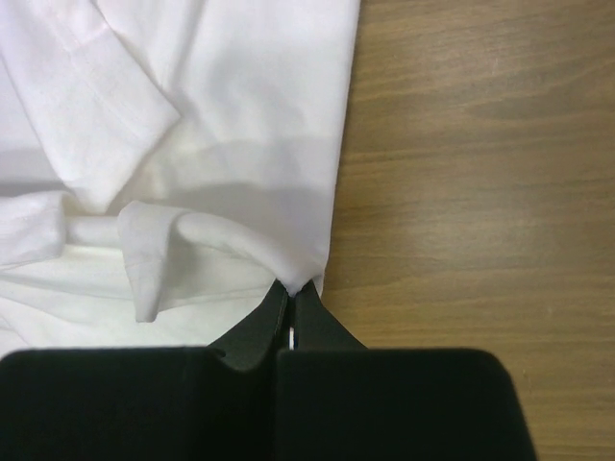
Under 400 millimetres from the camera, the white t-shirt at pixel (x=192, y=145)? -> Yep
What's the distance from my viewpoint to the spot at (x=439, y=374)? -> The depth is 33 millimetres.
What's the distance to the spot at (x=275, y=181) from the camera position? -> Roughly 185 millimetres.
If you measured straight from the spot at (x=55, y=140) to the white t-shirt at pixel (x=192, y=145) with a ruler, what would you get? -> Close to 58 millimetres.
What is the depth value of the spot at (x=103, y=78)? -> Looks like 160 millimetres.
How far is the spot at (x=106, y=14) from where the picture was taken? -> The depth is 160 millimetres.
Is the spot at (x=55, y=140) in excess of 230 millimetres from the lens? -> Nope
